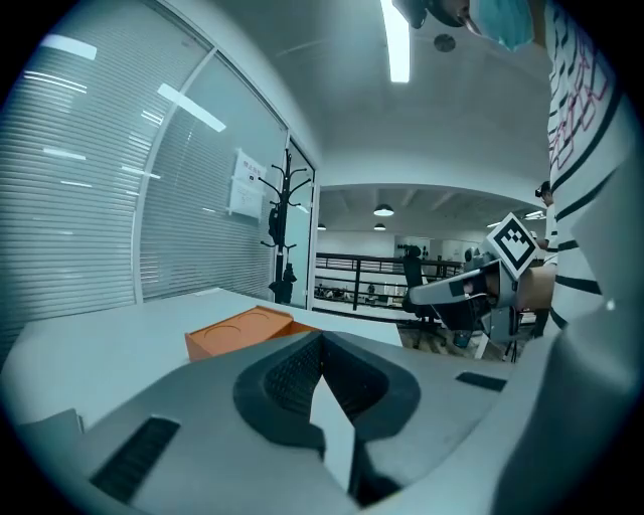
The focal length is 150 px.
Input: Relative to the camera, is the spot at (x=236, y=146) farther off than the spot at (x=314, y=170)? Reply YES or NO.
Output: NO
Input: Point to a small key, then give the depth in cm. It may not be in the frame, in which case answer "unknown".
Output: unknown
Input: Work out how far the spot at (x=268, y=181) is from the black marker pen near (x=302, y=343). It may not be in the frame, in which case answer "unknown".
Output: unknown
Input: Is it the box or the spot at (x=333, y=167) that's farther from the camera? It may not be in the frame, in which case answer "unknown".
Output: It's the spot at (x=333, y=167).
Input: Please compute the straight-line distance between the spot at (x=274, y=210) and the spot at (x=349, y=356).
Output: I'd say 114.9 cm.
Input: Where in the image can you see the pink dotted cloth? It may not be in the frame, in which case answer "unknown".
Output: unknown
